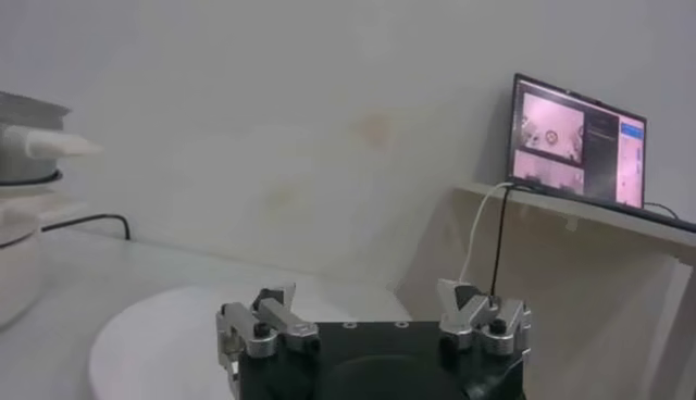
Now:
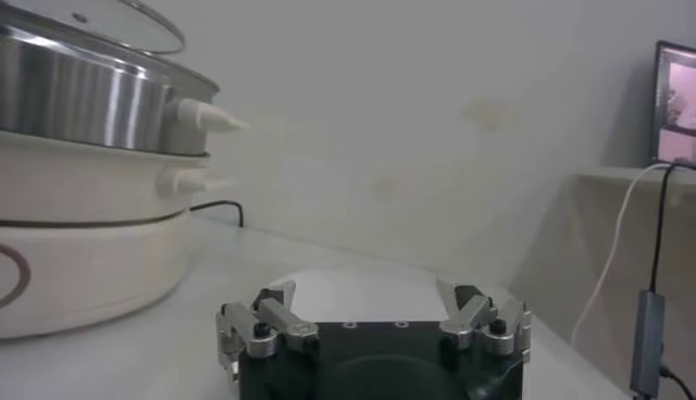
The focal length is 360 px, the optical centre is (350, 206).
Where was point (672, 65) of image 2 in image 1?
[526, 95]
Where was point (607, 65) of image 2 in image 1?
[477, 91]
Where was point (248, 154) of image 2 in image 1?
[133, 165]
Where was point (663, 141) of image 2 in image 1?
[517, 160]
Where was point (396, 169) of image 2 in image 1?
[288, 181]
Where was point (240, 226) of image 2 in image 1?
[126, 239]
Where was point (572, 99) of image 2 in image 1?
[448, 120]
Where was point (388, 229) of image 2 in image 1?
[282, 239]
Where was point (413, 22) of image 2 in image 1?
[303, 40]
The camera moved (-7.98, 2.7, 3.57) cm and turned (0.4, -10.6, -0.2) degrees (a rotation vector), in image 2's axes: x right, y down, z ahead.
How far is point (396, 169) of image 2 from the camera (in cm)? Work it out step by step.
Same point in image 1: (288, 181)
Lens distortion: small
Without the rotation = (288, 181) rotated by (-0.4, 10.6, 0.2) degrees = (355, 184)
Shift in x = 355 − 396 = -41 px
Pixels from centre = 355 − 350 = 5 px
Depth = (focal length × move right − pixels from centre × move ahead) ÷ shift = (360 × (-7.98) − 5 × 3.57) ÷ (-41) = (-2872.8 − 17.85) ÷ (-41) = -2890.65 ÷ (-41) = 70.5 cm
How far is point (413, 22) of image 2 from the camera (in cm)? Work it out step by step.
Same point in image 1: (303, 40)
Lens distortion: small
Without the rotation = (303, 40) rotated by (-0.4, 10.6, 0.2) degrees = (370, 44)
Shift in x = 370 − 413 = -43 px
Pixels from centre = 370 − 350 = 20 px
Depth = (focal length × move right − pixels from centre × move ahead) ÷ shift = (360 × (-7.98) − 20 × 3.57) ÷ (-43) = (-2872.8 − 71.4) ÷ (-43) = -2944.2 ÷ (-43) = 68.5 cm
